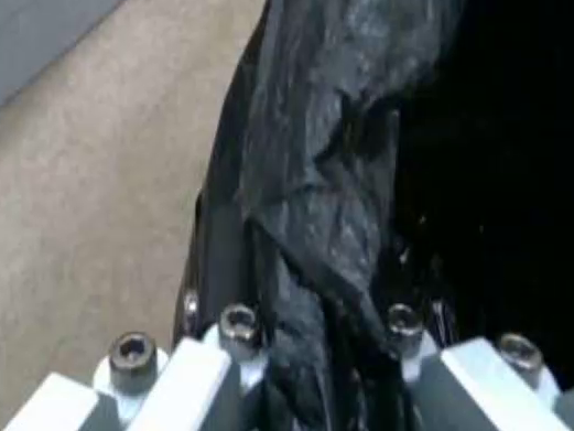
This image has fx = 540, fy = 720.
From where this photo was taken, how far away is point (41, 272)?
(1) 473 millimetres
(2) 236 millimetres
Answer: 1
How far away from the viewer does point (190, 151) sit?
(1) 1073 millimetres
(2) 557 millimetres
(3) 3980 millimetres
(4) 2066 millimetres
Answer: 2
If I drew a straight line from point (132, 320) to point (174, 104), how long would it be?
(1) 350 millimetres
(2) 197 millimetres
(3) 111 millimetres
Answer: 2
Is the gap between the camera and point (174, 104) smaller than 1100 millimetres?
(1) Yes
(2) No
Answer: 1
